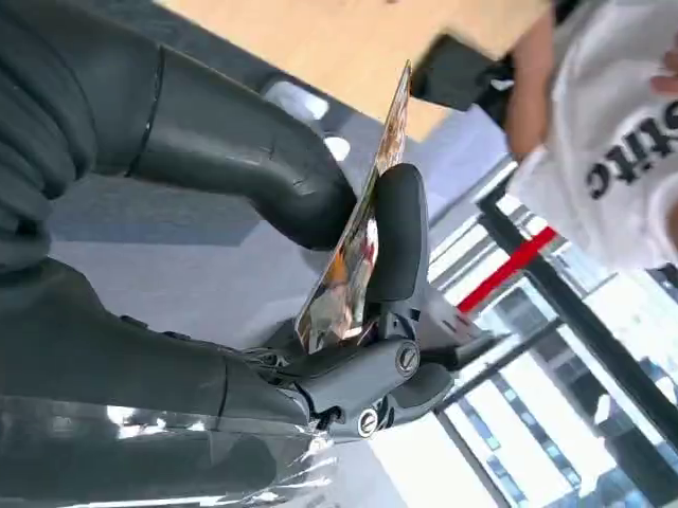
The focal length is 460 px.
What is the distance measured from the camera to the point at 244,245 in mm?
2159

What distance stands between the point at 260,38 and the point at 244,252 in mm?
1901

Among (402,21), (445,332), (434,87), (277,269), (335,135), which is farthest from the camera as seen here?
(277,269)

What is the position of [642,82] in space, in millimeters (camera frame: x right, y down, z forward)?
(459, -261, 658)

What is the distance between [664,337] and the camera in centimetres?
286.1

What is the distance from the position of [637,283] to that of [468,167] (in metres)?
1.402

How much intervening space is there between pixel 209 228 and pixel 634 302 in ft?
9.216

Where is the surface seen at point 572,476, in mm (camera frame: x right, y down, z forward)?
(1686, 1612, 3161)

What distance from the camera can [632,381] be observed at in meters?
2.915

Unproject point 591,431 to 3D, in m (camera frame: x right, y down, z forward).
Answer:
(1.797, 1.264, 3.111)

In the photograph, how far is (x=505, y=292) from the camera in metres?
3.533

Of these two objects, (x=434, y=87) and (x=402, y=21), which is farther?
(x=434, y=87)

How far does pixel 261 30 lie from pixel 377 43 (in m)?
0.136

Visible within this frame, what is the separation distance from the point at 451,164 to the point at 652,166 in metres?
2.361

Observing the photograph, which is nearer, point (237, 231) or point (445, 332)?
point (445, 332)

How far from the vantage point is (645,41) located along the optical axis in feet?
2.120

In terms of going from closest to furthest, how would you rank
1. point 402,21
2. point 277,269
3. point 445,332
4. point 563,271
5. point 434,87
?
point 402,21
point 434,87
point 445,332
point 277,269
point 563,271

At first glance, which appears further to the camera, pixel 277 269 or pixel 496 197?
pixel 496 197

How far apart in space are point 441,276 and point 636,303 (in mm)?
1452

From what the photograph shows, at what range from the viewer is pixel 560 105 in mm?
756

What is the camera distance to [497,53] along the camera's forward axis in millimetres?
589

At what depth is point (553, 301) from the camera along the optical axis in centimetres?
329.5

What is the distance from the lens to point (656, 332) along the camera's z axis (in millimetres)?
2894
